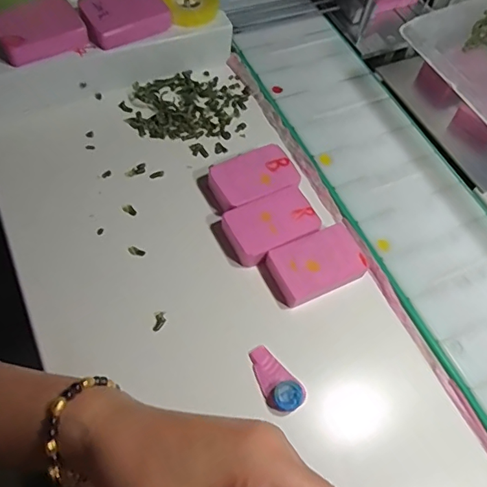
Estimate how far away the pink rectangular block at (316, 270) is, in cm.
37.9
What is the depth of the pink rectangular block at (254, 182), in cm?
41.8
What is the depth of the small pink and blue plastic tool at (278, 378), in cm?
34.1
